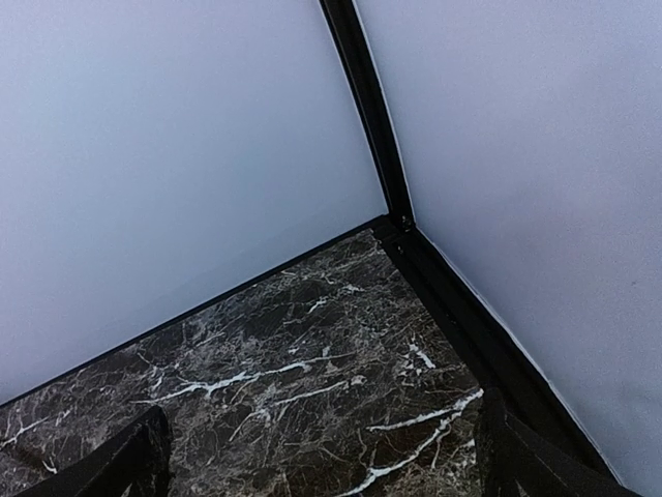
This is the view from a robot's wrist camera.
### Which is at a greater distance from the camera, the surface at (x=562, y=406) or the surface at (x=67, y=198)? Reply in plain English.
The surface at (x=67, y=198) is further away.

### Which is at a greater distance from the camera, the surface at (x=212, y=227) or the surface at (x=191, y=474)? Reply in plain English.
The surface at (x=212, y=227) is further away.

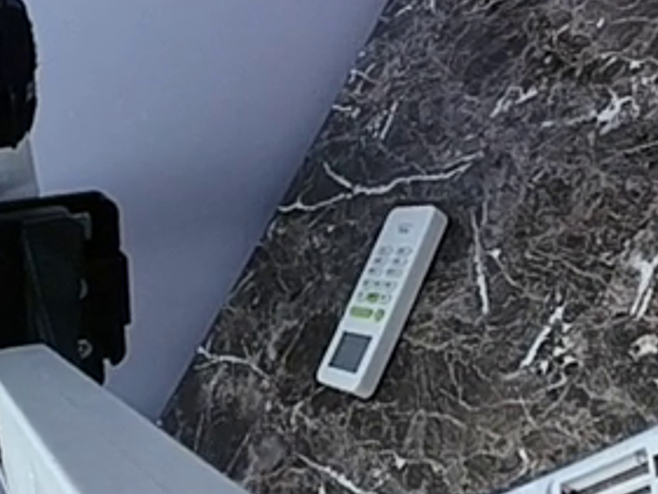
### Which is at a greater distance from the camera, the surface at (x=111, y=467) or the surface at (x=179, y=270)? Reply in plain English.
The surface at (x=179, y=270) is further away.

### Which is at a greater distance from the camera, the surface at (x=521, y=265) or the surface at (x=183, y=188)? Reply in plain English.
The surface at (x=183, y=188) is further away.

